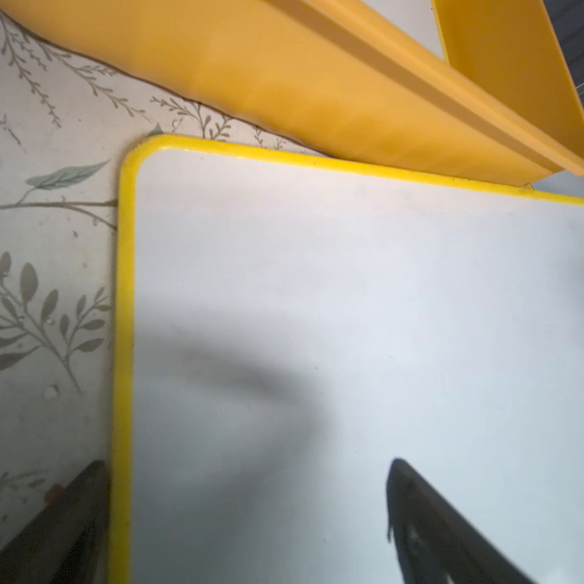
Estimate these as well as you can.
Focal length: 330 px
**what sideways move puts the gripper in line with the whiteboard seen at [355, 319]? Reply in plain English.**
The arm's lateral step to align the jaws with the whiteboard seen at [355, 319] is 4.4cm to the right.

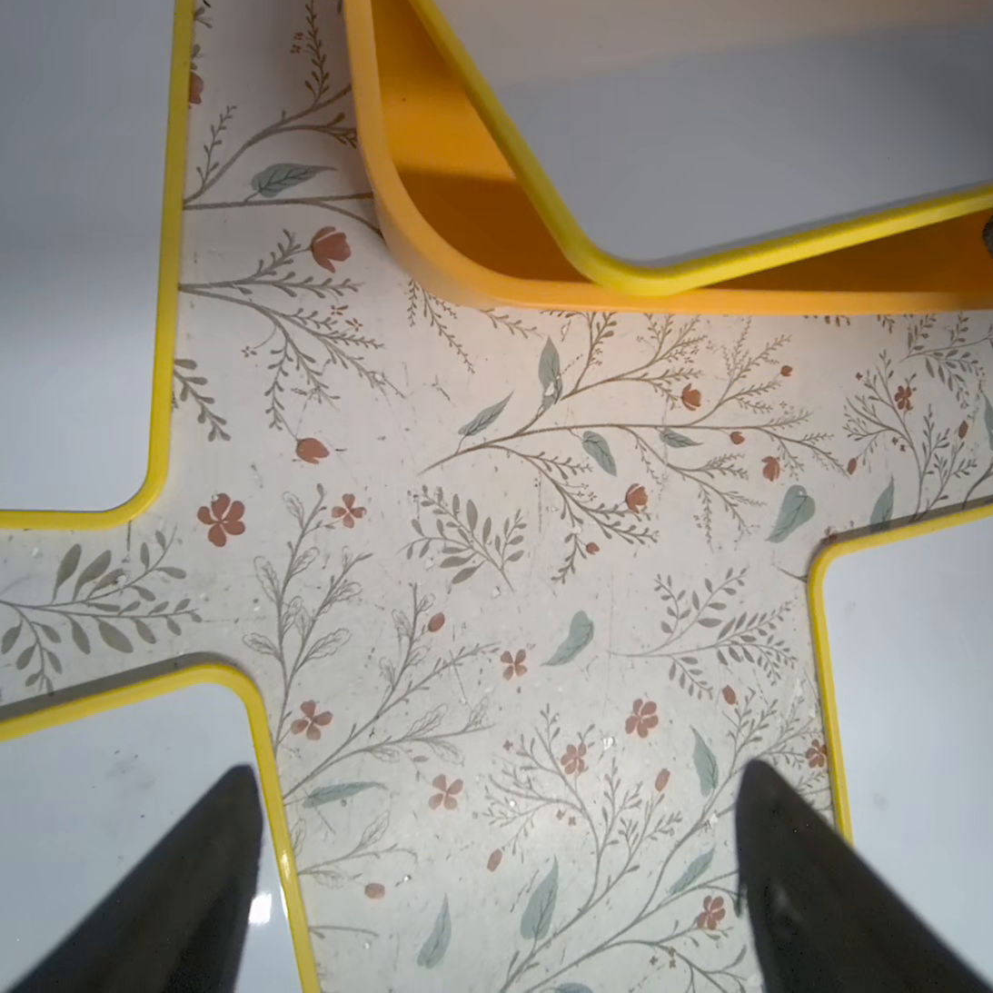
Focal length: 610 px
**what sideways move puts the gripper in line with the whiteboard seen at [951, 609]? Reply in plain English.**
The arm's lateral step to align the jaws with the whiteboard seen at [951, 609] is 25.4cm to the right.

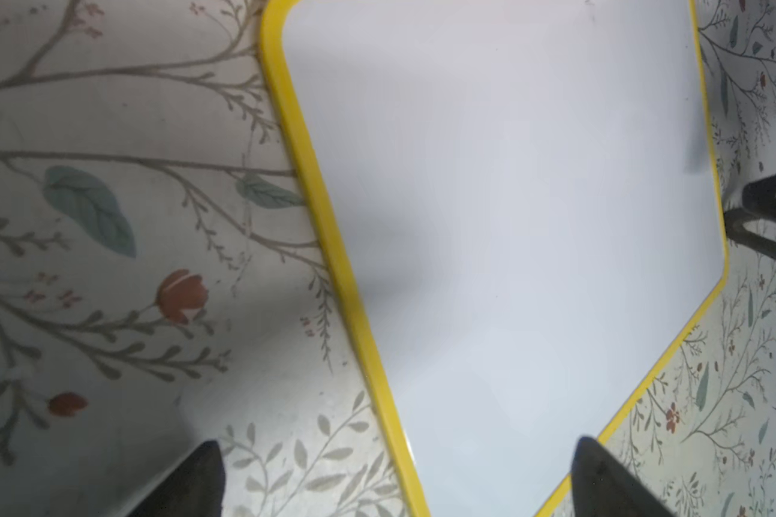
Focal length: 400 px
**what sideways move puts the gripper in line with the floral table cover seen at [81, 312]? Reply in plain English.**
The arm's lateral step to align the jaws with the floral table cover seen at [81, 312] is 7.0cm to the left.

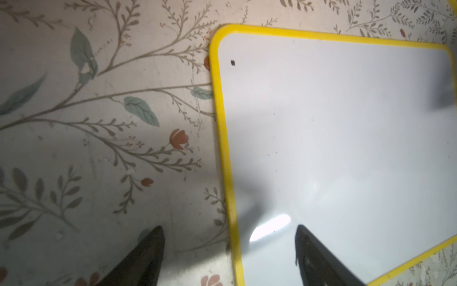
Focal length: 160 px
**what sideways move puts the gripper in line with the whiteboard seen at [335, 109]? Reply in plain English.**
The arm's lateral step to align the jaws with the whiteboard seen at [335, 109] is 9.5cm to the right.

